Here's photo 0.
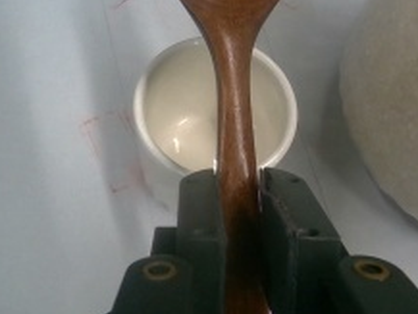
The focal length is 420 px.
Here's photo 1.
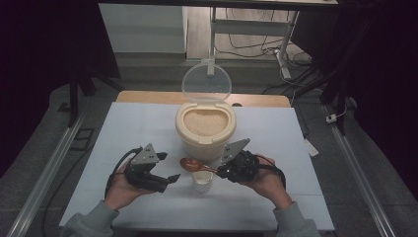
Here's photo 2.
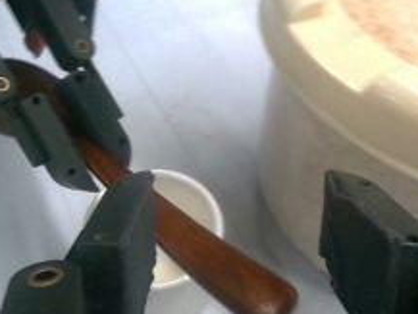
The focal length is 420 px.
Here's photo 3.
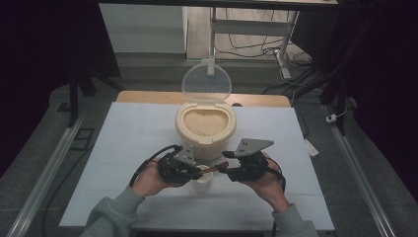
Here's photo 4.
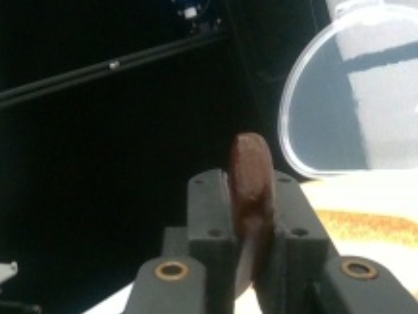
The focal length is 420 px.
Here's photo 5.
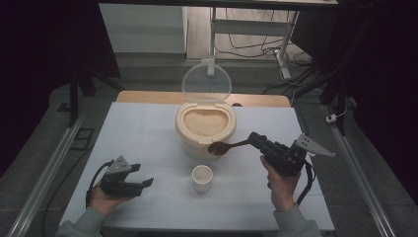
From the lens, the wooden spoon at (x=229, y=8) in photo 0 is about 11.0 centimeters away.
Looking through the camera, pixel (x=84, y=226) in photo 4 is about 128.6 centimeters away.
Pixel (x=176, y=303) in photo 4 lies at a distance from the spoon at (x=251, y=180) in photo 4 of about 3.3 centimeters.
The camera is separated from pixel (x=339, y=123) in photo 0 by 24.4 centimeters.
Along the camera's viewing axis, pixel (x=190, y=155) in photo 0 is 21.5 centimeters out.
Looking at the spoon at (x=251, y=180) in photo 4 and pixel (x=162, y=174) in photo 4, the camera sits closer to the spoon at (x=251, y=180) in photo 4.
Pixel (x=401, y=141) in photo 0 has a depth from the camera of 17.8 centimeters.
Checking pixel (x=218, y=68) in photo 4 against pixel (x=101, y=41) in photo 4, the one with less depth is pixel (x=101, y=41) in photo 4.
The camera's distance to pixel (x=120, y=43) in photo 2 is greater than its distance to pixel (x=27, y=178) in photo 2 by 10.2 centimeters.
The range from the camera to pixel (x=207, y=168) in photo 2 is 30.2 centimeters.
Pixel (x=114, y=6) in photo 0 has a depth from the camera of 25.7 centimeters.
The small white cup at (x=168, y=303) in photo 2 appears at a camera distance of 18.5 centimeters.
